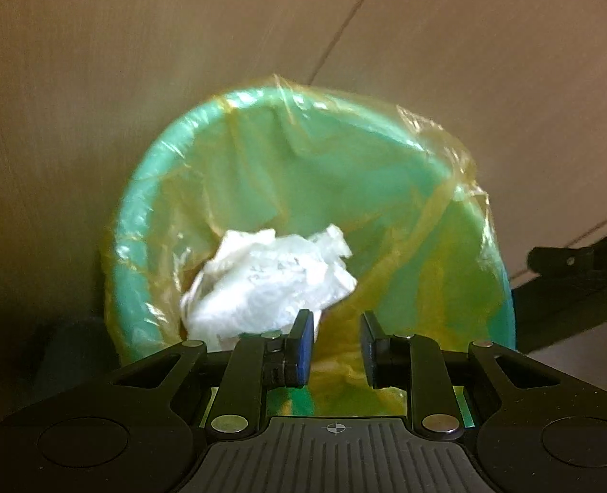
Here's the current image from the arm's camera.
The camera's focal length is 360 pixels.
is the spot at x=210, y=252 more distant from the lens than the spot at x=354, y=13
Answer yes or no.
yes
is the spot at x=486, y=19 more distant from the lens than the spot at x=414, y=65
Answer yes or no.
no
is the spot at x=283, y=82 more distant from the lens than the spot at x=357, y=181
Answer yes or no.
no
